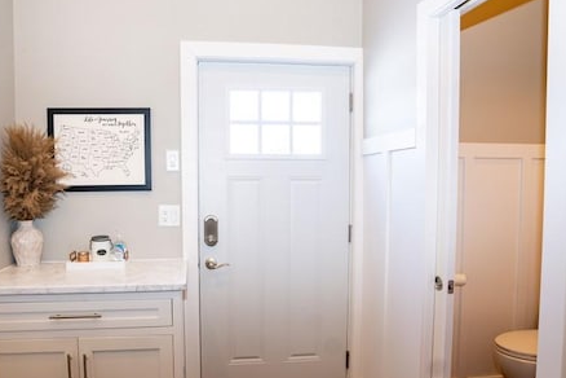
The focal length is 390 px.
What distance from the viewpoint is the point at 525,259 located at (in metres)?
2.46

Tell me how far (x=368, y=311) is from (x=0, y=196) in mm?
1997

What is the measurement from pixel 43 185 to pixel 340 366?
6.43ft

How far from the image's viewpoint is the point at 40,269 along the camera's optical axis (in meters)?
1.75

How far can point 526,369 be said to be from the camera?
78.2 inches

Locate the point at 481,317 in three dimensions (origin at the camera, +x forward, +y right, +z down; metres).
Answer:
(2.43, 1.18, 0.78)

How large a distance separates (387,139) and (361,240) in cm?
61

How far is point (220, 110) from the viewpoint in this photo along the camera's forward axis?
2.18m

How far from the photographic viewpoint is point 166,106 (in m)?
2.07

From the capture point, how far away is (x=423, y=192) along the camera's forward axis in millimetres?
1666

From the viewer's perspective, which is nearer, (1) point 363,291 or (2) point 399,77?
(2) point 399,77

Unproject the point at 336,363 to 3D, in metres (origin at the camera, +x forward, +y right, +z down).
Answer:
(2.35, 0.32, 1.06)

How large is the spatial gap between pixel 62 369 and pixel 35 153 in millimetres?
985

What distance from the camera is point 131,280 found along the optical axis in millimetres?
1606

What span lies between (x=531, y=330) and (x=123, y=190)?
7.97 ft

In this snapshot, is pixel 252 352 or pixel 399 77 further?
pixel 252 352

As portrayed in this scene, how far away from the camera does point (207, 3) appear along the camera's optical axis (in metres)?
2.12

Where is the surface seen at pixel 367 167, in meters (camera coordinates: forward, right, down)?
(2.22, 0.46, -0.11)

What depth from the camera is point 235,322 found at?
2.21 metres

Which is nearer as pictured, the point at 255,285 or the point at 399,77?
the point at 399,77

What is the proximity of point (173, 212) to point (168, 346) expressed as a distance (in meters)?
0.75
